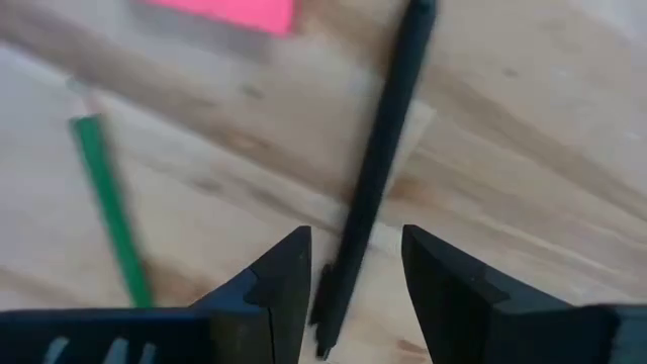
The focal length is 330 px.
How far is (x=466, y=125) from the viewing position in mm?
109

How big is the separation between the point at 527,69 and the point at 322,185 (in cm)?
7.6

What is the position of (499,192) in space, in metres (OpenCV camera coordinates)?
(0.060, 0.003, 0.116)

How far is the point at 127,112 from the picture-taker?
11.1 cm

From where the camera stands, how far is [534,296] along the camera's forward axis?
0.204 ft

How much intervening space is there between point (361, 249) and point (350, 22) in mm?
78

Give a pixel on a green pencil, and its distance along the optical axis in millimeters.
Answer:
(109, 202), 121 millimeters

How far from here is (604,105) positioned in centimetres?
10.5

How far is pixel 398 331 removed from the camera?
5.45 inches

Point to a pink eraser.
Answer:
(227, 10)

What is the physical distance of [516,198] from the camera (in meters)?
0.12

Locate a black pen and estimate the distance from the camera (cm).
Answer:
(379,152), 11.0 cm

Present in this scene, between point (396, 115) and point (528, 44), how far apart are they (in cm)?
4.5

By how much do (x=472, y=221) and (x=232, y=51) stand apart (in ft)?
0.34

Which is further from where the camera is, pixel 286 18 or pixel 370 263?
pixel 370 263

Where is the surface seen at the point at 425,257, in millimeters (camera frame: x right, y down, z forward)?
(25, 20, 86)

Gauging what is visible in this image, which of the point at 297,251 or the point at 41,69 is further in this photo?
the point at 41,69

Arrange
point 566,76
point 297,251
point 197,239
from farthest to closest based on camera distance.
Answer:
point 197,239, point 566,76, point 297,251

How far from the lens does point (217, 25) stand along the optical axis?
101mm

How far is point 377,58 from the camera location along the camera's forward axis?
0.10 m
